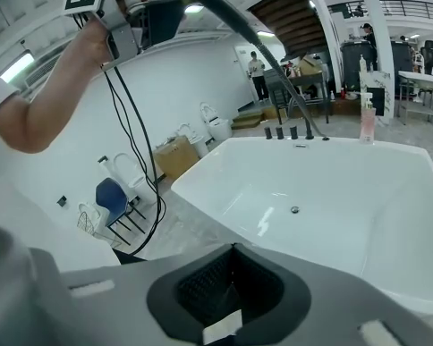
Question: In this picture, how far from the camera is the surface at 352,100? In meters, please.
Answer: About 1.483 m

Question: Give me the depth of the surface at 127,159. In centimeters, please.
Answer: About 228.8 cm

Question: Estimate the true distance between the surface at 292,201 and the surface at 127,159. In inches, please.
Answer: About 103.7 in

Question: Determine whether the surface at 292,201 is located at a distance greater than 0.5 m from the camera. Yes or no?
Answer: Yes

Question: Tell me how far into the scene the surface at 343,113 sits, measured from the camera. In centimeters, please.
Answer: About 173.3 cm

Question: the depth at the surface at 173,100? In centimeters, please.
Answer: About 281.2 cm

